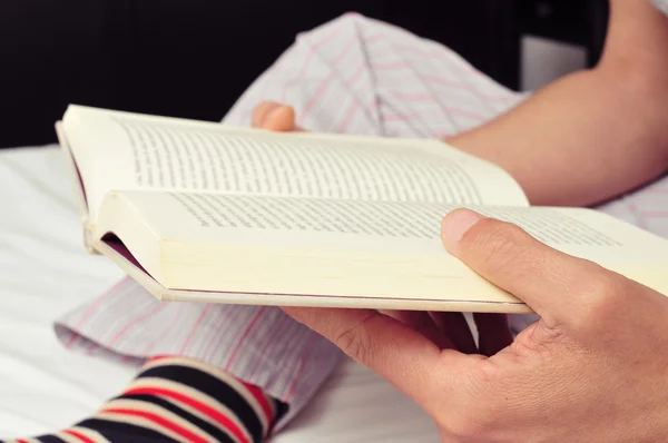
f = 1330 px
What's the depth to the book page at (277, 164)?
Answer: 592 millimeters
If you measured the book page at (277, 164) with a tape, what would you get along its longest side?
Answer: 205 millimeters
